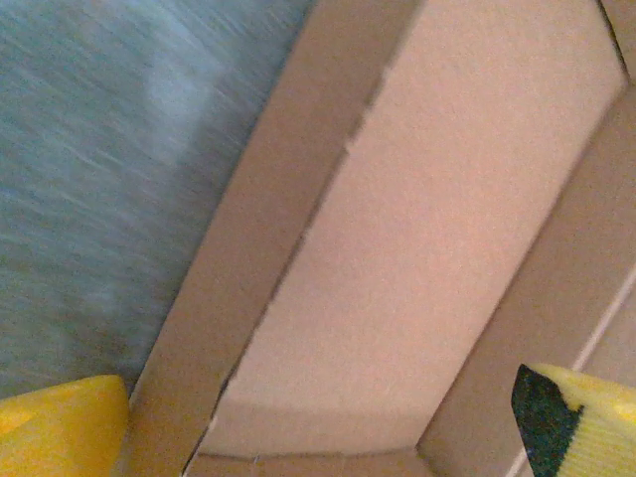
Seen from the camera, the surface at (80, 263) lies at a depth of 86mm.
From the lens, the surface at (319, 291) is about 119mm away.
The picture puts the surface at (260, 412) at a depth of 124mm.
